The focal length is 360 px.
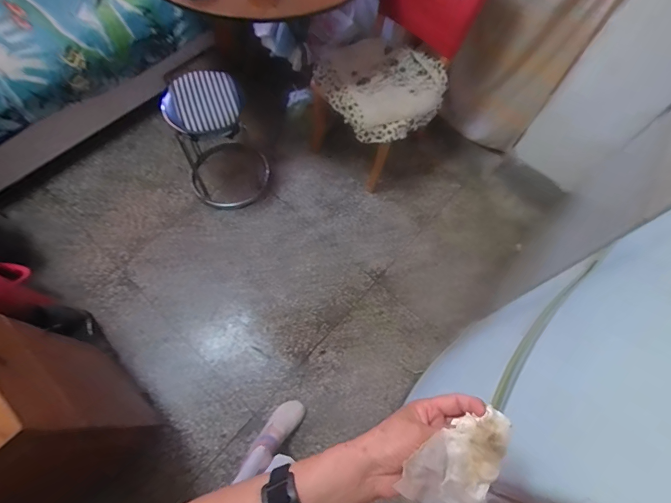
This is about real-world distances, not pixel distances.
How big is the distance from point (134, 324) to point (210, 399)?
492 millimetres

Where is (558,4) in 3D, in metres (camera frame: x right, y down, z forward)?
(0.820, -0.906, 1.342)

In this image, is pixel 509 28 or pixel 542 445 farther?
pixel 509 28

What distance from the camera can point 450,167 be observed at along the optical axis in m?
1.961

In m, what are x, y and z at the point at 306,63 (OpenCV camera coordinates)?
(-0.133, -0.856, 1.659)

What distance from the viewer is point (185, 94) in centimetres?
135.8

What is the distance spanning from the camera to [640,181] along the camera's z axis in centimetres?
106.9

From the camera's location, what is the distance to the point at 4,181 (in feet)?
5.764

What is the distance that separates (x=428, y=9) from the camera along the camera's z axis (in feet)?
4.566

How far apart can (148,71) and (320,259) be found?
4.173 feet

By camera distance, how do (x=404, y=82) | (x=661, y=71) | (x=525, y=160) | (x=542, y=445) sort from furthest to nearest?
(x=525, y=160) > (x=404, y=82) > (x=661, y=71) > (x=542, y=445)

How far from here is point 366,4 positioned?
1713 mm

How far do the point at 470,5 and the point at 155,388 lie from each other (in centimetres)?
186.7

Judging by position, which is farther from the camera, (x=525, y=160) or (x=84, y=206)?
(x=84, y=206)

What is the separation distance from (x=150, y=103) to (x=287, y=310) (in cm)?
145.3

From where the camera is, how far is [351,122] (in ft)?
4.684

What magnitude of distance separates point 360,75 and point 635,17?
0.884 meters

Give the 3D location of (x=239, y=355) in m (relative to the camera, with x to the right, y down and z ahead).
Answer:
(-0.394, 0.426, 1.500)

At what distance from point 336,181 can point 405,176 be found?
39.7 cm

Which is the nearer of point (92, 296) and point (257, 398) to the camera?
point (257, 398)

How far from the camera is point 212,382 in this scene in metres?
1.458

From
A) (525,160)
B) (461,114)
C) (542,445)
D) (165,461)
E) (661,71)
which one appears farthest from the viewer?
(461,114)

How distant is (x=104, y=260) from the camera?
168.1 cm
